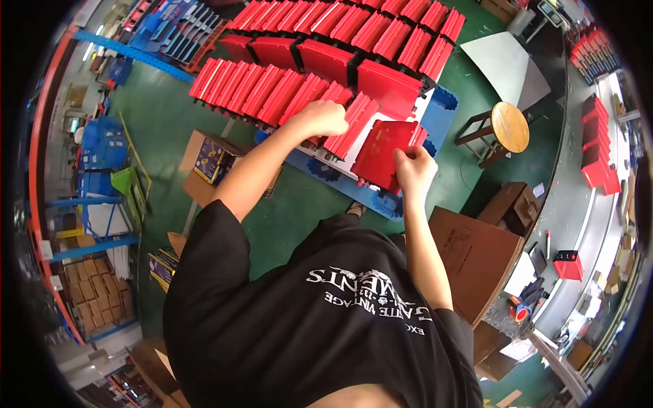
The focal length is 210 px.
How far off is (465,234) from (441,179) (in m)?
0.548

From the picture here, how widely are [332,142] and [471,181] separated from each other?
1346 millimetres

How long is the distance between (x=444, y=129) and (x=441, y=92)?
0.926 ft

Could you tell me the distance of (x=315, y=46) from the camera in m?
0.483

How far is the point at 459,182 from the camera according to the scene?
1342 millimetres

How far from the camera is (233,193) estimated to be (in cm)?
35.1

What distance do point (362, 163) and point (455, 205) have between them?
1.171 metres

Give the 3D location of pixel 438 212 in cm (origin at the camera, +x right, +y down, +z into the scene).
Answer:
(76.1, 6.2, 138.3)

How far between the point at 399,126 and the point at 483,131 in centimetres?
99.2

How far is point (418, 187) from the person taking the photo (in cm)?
36.5

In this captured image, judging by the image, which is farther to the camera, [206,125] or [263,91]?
[206,125]

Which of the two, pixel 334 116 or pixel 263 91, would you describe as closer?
pixel 334 116

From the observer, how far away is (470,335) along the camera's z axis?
274 millimetres

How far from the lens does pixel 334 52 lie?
469 millimetres

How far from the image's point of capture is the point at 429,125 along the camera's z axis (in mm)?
1234

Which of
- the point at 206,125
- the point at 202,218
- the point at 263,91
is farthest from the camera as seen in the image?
the point at 206,125

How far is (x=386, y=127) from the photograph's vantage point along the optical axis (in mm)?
550

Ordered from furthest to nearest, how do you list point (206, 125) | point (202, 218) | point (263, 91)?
point (206, 125), point (263, 91), point (202, 218)

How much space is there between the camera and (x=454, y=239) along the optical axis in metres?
1.032

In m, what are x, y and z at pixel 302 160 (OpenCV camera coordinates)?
(-0.217, -0.305, 1.420)

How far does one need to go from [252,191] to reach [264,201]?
1.298 meters

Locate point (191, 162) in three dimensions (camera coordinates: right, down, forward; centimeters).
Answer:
(-96.7, -28.2, 115.7)
